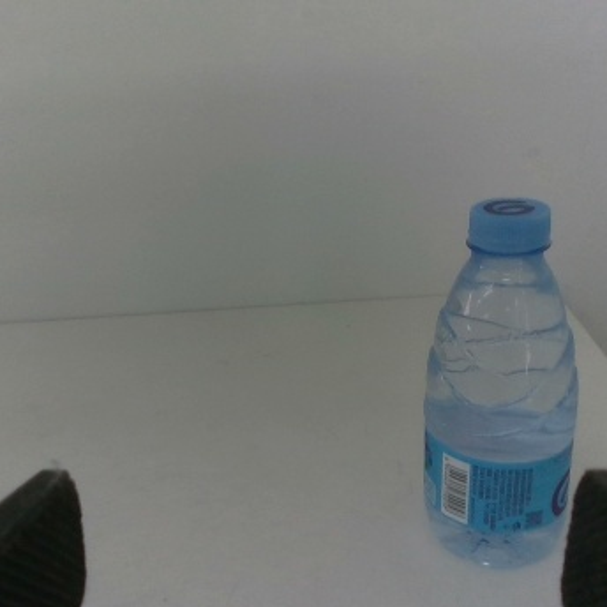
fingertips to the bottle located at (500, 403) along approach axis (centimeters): 20
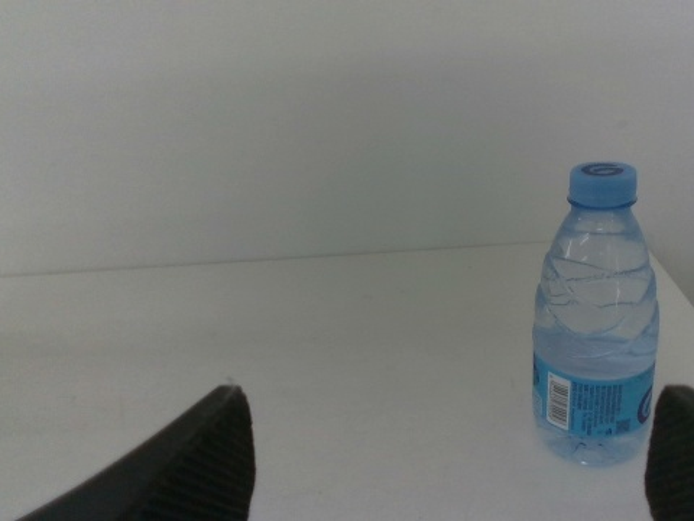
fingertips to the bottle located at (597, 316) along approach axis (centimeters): 20
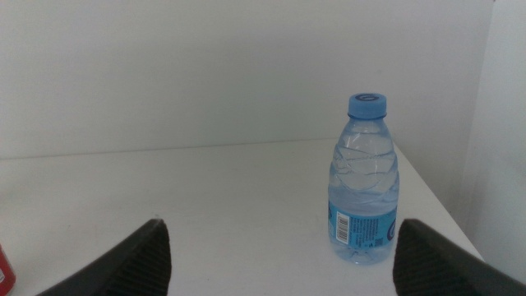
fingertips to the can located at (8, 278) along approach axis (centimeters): 19
